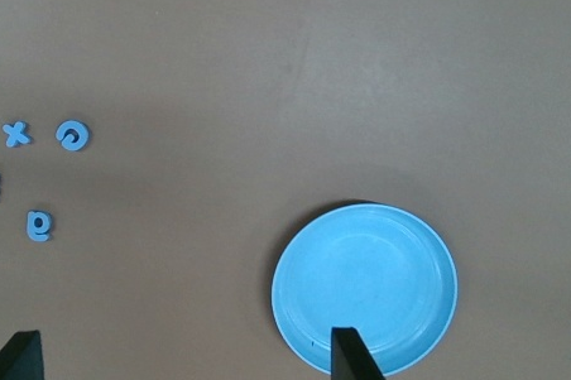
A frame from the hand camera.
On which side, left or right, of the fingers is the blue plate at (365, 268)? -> Right
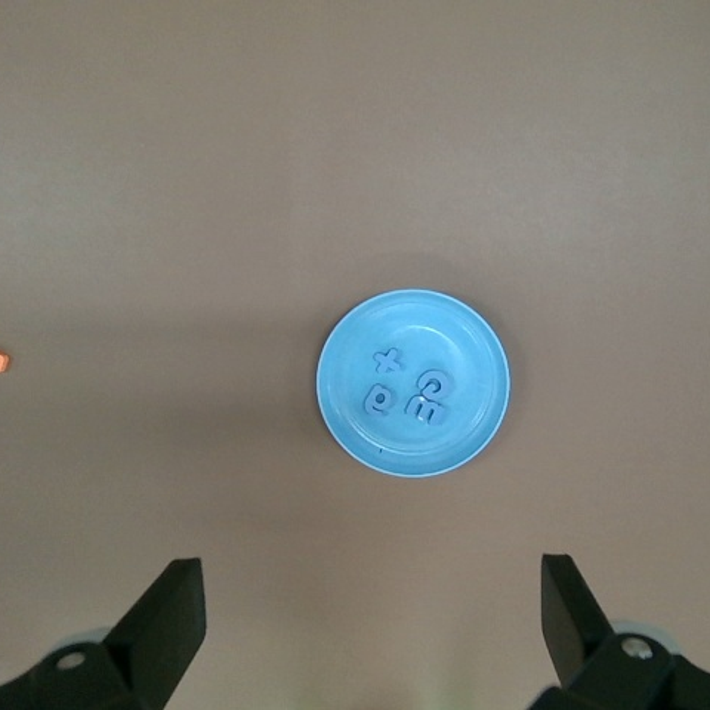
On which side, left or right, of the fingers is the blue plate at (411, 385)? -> Right
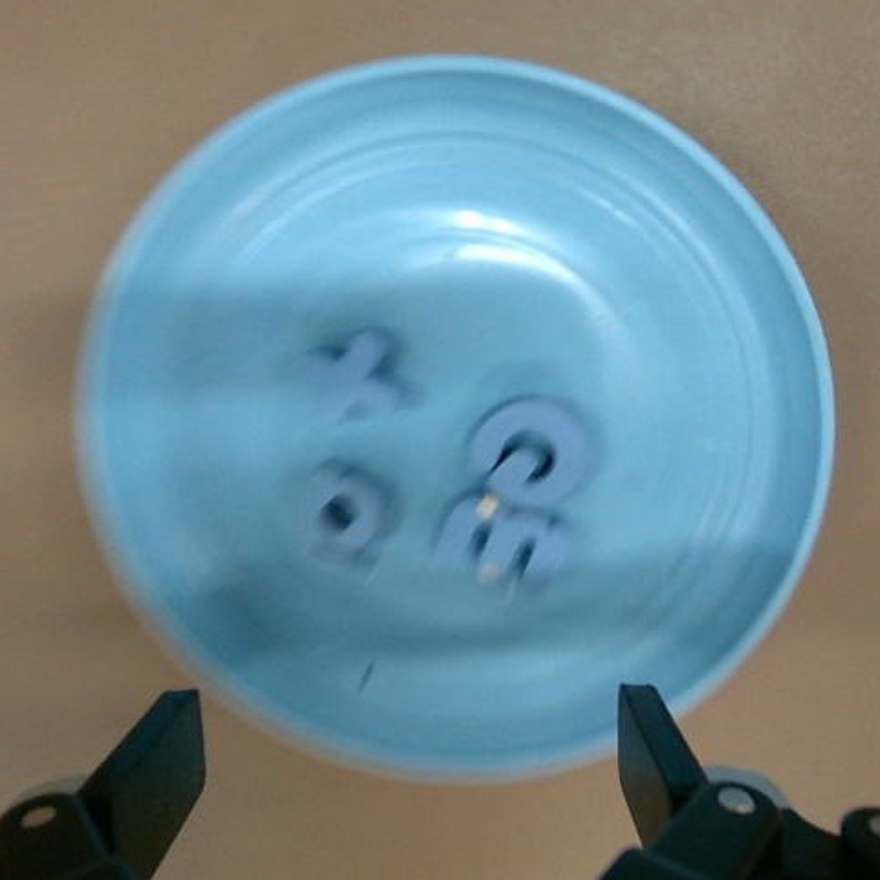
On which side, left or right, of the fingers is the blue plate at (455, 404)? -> Right
